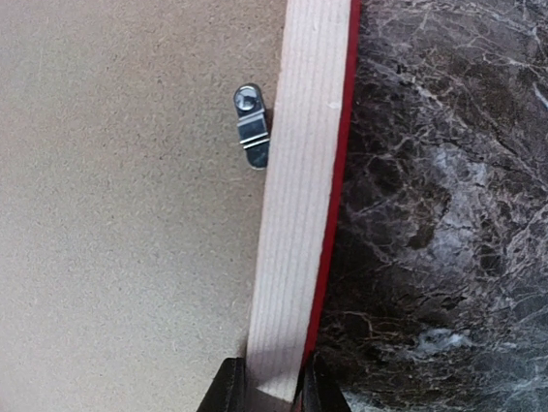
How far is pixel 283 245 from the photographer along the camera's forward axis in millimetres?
81

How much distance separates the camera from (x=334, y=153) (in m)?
0.076

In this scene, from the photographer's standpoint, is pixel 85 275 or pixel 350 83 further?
pixel 85 275

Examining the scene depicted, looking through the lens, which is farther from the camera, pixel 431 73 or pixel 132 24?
pixel 132 24

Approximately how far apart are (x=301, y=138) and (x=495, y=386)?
0.330ft

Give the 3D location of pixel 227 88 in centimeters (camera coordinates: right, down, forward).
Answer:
(-1.4, -3.5, 9.4)

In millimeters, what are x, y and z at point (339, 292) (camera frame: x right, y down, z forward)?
(20, 26, 97)

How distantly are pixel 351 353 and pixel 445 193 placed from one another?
0.057 meters

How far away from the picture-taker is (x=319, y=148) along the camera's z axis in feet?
0.251

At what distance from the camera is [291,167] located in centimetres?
7.8

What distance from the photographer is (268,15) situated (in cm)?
8.7

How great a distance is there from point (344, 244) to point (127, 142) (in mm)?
80

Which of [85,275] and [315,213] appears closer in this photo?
[315,213]

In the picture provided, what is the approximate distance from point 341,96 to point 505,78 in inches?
2.01

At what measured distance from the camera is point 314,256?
3.11 inches

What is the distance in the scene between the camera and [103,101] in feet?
0.356

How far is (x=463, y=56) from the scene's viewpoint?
0.077 meters

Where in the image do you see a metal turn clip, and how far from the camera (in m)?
[252,125], 0.089 m
